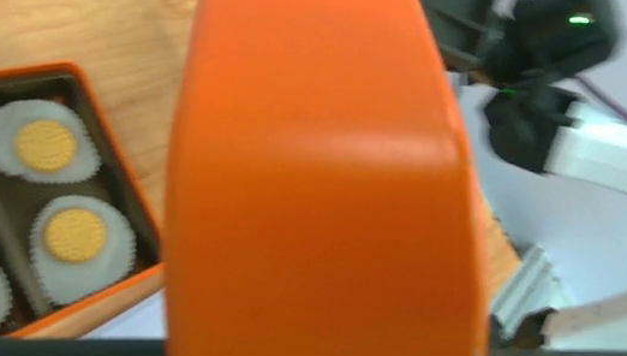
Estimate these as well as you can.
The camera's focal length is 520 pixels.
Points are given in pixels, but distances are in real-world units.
the spot at (597, 79) to the spot at (10, 214) straight line = 29.8 inches
true distance the spot at (575, 249) to the spot at (59, 116) = 31.6 inches
relative depth the spot at (575, 249) wrt the spot at (472, 9) = 20.5 inches
the spot at (59, 116) depth from viewpoint = 18.7 inches
the spot at (597, 79) behind the spot at (138, 167) (depth) = 8.8 inches
estimated 3D distance, the spot at (472, 9) to the spot at (138, 167) = 13.6 inches
lens-to-spot at (10, 214) distance = 16.7 inches
